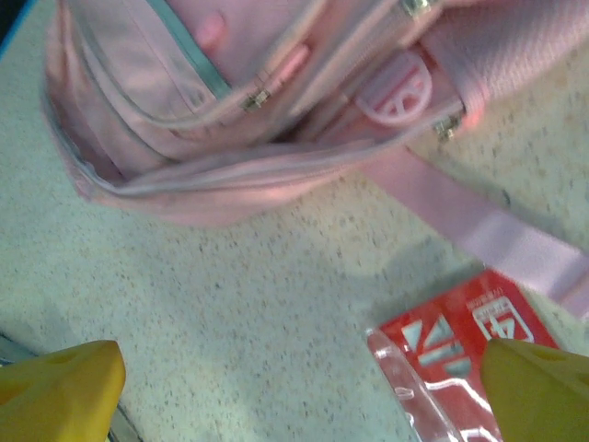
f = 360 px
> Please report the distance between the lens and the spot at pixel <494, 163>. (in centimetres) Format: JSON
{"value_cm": 17.7}
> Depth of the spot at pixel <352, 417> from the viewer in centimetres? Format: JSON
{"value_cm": 20.8}
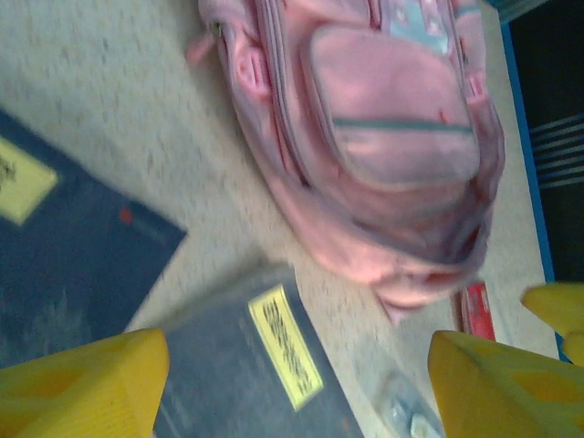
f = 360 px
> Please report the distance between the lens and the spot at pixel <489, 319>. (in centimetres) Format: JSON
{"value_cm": 46.2}
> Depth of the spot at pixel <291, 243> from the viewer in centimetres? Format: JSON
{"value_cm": 30.4}
